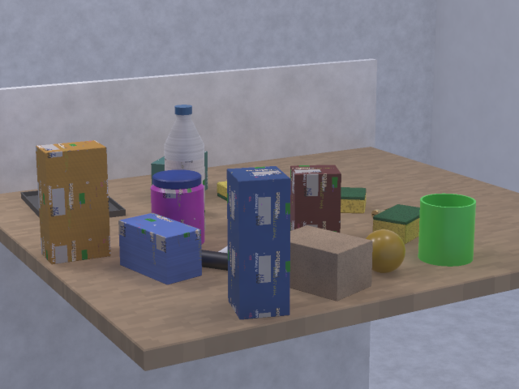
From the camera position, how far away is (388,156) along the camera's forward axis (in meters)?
2.440

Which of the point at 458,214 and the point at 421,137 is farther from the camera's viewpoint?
the point at 421,137

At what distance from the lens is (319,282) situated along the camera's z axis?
153.3 centimetres

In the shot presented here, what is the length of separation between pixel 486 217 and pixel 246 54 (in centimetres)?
365.6

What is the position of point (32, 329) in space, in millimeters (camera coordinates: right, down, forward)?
(-471, 280, 2212)

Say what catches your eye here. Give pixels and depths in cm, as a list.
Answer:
- box (315,197): 175.7 cm

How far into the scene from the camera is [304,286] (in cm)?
155.3

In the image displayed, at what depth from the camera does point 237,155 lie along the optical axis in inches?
93.03

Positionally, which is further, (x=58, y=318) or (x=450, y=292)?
(x=58, y=318)

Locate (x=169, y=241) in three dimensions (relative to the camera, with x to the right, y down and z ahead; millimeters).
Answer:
(-133, 69, 1573)

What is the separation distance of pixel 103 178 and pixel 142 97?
0.562 meters

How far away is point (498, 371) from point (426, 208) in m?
2.029

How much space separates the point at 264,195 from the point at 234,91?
94.1 centimetres

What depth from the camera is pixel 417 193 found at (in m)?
2.111

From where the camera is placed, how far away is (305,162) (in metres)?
2.378

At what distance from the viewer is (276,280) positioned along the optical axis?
1.448m

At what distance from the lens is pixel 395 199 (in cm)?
206.3

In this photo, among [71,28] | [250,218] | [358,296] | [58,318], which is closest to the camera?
[250,218]
